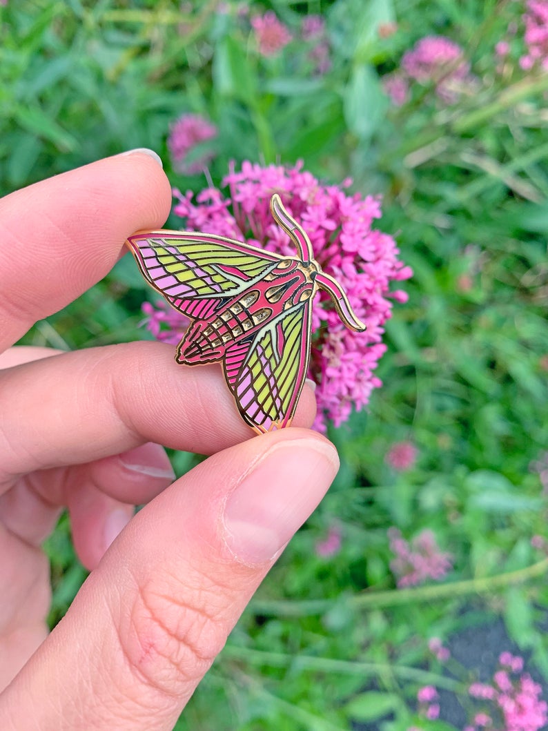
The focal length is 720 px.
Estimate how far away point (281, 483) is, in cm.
9.2
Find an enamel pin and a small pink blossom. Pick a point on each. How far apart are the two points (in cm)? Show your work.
Enamel pin: pixel (243, 310), depth ≈ 9.3 cm
Small pink blossom: pixel (333, 256), depth ≈ 11.0 cm
Difference across the image ≈ 1.6 cm
Depth difference = 11.0 - 9.3 = 1.7 cm
Total distance = √(difference across the image² + depth difference²) = √(1.6² + 1.7²) = 2.3 cm
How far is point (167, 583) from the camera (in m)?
0.09
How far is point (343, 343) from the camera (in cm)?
10.9
